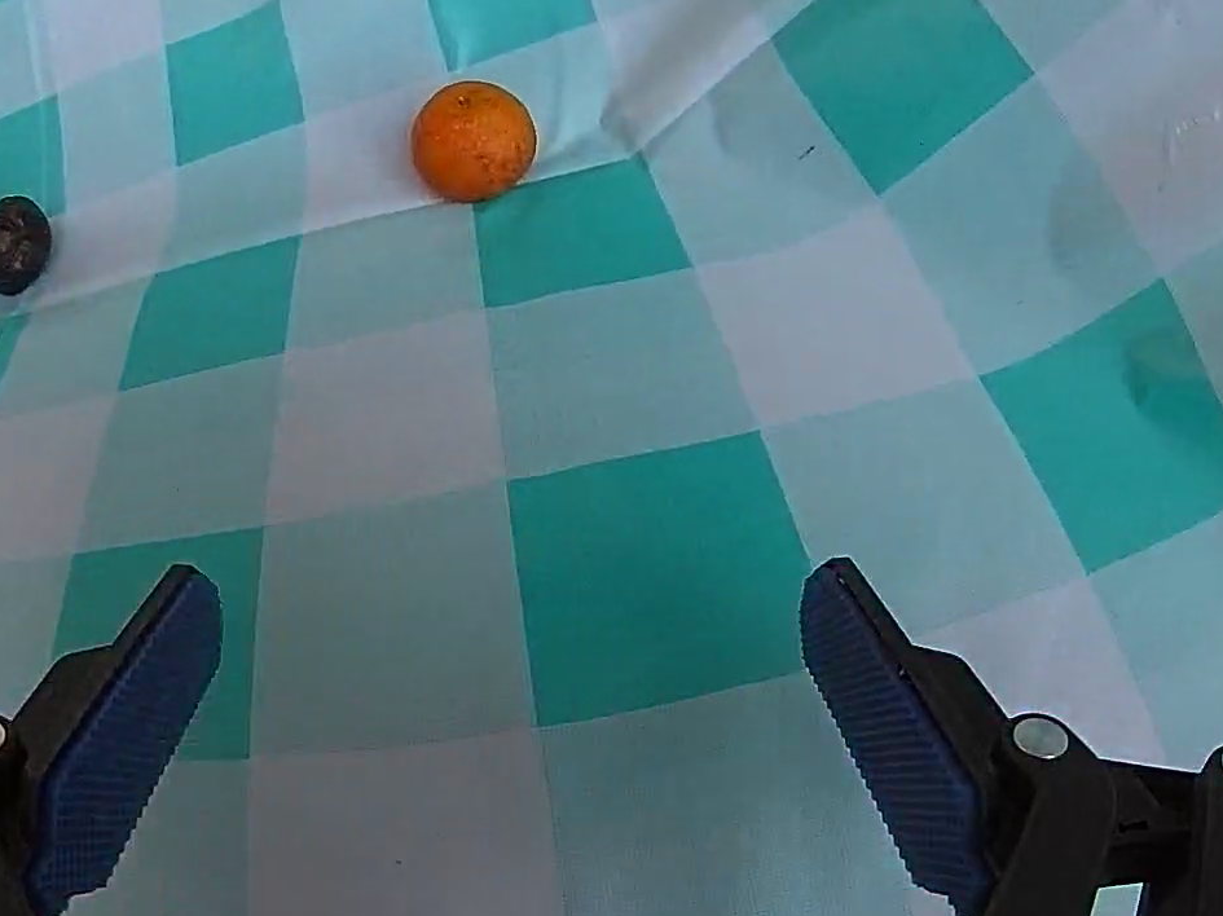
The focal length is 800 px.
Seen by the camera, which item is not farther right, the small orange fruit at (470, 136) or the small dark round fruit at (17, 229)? the small dark round fruit
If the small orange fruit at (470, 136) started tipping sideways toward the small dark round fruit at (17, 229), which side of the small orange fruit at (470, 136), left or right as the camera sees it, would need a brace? left
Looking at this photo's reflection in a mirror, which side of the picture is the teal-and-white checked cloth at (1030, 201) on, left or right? left
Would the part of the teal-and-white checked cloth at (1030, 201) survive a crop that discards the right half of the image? no
